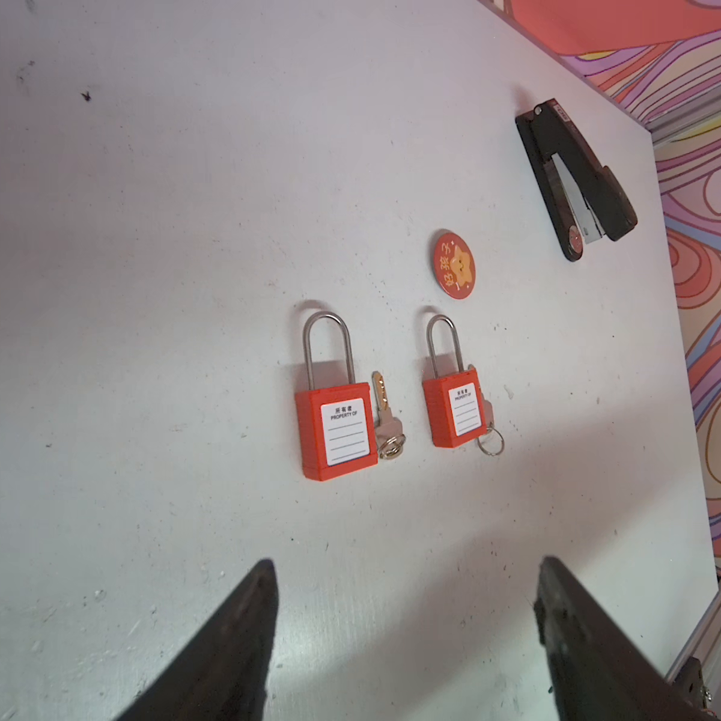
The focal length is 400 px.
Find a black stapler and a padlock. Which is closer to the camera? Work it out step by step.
Black stapler: at (586, 201), depth ≈ 41.1 cm
Padlock: at (334, 411), depth ≈ 22.0 cm
Depths: 22.0 < 41.1
Closer: padlock
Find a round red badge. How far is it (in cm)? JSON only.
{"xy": [454, 266], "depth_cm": 31.6}
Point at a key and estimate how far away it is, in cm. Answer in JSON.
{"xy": [390, 429], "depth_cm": 26.4}
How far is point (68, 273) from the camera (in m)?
0.170
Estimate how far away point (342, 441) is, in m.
0.221
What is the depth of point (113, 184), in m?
0.184
